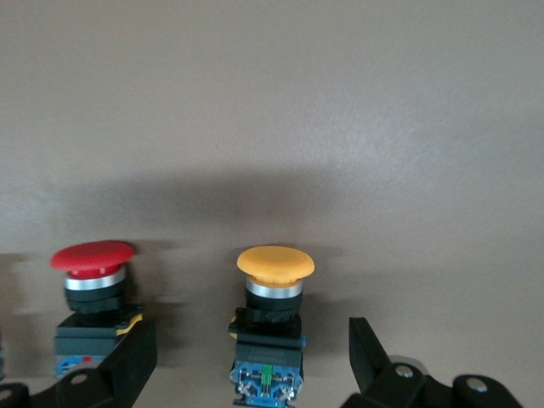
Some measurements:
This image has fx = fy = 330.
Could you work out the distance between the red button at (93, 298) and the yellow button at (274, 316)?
About 9.4 centimetres, straight-line.
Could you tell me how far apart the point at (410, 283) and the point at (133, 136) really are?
Approximately 17.8 centimetres.
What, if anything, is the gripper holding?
Nothing
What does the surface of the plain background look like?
It is a plain, smooth greyish surface with a slight sheen and soft shadows.
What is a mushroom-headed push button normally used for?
It is pressed by hand to operate a switch, such as one that stops or starts a machine.
